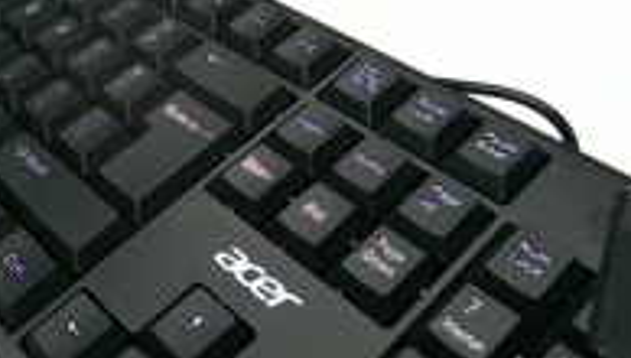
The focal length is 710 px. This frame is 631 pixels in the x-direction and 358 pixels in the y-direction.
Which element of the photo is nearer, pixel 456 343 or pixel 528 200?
pixel 456 343

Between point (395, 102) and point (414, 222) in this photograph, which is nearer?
point (414, 222)

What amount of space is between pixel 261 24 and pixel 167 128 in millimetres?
46

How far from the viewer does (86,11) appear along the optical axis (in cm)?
22.0

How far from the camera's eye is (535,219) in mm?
164

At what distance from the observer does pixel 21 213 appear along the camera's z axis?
0.174 meters

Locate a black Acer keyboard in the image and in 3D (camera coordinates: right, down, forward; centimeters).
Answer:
[157,125], at (-4.2, -1.4, 18.5)

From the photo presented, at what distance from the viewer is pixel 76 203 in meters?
0.171

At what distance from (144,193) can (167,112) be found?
28mm

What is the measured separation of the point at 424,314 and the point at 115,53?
4.63 inches

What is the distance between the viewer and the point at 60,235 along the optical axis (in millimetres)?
164

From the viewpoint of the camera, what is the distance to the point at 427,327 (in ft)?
0.479

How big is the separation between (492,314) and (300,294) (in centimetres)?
3.8

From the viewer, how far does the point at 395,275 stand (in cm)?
15.4

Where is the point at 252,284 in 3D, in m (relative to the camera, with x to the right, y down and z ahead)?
(-0.014, 0.023, 0.157)

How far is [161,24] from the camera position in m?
0.212

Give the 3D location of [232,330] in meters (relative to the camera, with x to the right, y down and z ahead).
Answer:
(-0.018, 0.032, 0.150)

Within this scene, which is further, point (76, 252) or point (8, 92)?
point (8, 92)
